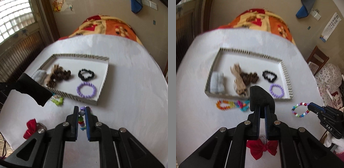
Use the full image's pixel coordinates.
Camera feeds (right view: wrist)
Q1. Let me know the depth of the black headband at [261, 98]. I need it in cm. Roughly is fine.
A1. Close to 13cm.

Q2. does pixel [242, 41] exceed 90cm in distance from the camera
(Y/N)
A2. N

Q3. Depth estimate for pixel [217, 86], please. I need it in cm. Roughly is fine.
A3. About 22cm.

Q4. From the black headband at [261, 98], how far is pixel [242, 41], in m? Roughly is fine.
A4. It comes to 0.37m.

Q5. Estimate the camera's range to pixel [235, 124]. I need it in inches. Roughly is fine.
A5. 9in, roughly.

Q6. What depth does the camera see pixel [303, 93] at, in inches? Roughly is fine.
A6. Maybe 16in.

